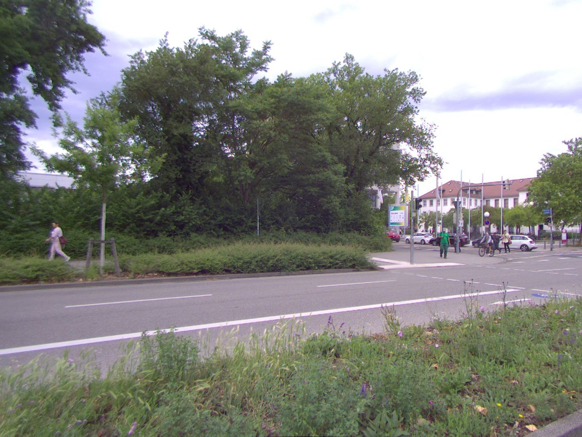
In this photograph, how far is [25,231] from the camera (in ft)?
50.1

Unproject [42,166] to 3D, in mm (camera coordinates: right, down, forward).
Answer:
(-6996, -1392, 10518)

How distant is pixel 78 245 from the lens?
1602 cm

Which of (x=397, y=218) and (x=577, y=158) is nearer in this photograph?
(x=577, y=158)

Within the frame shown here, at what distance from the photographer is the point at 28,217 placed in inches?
624

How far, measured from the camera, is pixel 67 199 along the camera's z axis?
643 inches

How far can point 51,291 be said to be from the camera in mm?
9041

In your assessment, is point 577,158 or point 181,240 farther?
point 577,158

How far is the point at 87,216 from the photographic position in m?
18.2

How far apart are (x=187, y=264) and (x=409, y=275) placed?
7394mm

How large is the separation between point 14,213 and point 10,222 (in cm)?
61

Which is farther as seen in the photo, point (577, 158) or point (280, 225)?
point (577, 158)

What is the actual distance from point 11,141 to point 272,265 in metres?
31.3

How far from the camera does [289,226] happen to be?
2165 cm

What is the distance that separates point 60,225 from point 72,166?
555cm

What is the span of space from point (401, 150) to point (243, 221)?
69.9 ft

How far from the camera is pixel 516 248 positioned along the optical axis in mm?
30045

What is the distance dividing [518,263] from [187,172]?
59.6 ft

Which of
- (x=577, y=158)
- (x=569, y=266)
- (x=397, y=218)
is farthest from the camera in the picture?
(x=397, y=218)

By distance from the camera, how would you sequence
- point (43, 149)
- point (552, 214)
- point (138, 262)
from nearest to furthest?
point (43, 149) < point (138, 262) < point (552, 214)

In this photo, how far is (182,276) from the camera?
11.5 m

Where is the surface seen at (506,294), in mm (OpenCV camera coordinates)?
(5008, 1698, 8046)

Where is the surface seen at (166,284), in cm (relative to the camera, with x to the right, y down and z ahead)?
(-341, 175, 1002)
